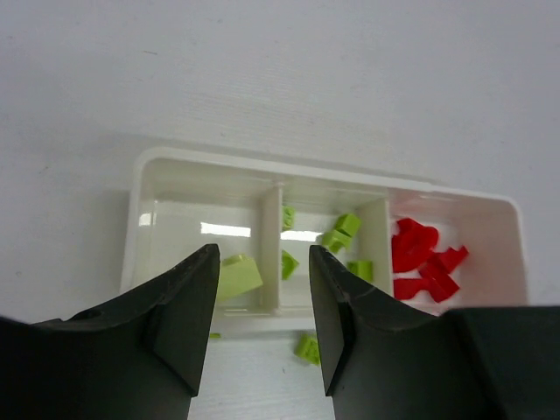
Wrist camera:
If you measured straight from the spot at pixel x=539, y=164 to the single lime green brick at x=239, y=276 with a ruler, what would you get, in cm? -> 38.8 cm.
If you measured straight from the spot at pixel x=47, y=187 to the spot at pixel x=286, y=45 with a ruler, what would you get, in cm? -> 22.2 cm.
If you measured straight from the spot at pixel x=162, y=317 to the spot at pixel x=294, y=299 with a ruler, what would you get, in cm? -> 18.8 cm.
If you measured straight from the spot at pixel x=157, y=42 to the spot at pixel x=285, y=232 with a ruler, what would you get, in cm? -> 17.8 cm.
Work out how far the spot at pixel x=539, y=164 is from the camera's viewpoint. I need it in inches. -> 15.6 in.
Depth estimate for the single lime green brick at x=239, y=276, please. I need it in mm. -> 214 mm.
